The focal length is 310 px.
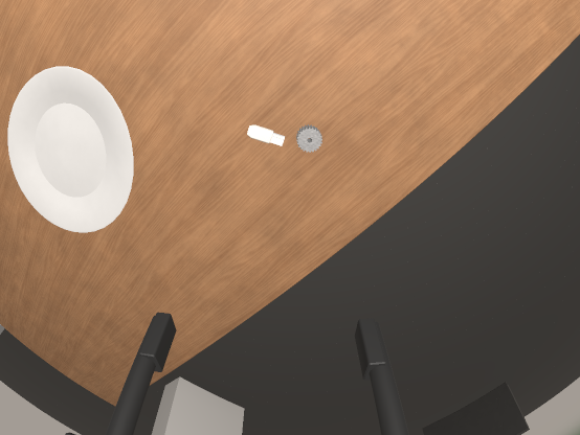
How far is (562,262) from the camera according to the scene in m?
1.29

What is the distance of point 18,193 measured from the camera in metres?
0.39

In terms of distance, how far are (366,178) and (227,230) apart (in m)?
0.20

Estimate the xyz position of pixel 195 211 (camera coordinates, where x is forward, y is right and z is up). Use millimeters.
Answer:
(407, -131, 8)

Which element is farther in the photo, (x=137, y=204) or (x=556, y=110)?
(x=556, y=110)

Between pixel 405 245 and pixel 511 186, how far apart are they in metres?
0.55

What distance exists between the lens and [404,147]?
0.37 m

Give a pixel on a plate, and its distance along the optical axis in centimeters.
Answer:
[70,150], 35.5 centimeters

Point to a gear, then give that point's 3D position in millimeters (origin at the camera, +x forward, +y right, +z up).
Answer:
(309, 142), at (343, 22, 86)

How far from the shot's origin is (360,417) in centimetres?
194.0

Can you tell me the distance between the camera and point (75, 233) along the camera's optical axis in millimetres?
424

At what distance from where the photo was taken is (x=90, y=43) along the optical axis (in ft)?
0.96

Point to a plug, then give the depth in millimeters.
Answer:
(265, 135), 349 millimeters

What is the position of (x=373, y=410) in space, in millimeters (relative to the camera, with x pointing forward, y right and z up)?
(1887, 612, -1428)

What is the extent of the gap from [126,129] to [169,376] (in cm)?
183.9

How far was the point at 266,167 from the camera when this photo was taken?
37.9cm

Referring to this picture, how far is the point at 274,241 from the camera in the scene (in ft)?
1.41

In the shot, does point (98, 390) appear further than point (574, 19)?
Yes

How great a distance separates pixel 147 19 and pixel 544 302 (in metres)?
2.30

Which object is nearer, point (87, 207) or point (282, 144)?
point (282, 144)
